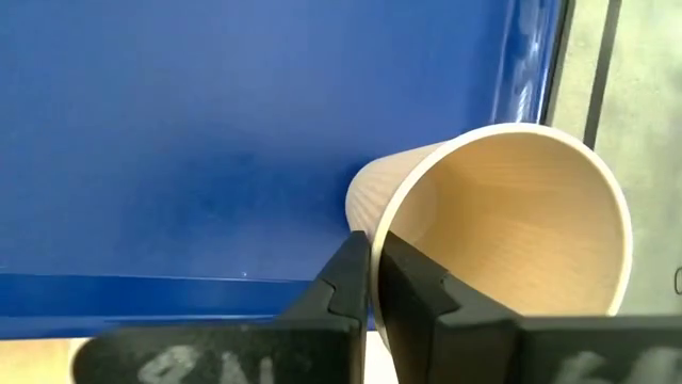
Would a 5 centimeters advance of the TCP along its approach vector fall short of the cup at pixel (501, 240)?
No.

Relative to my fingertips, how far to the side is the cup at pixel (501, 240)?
Roughly 2.1 inches to the right.

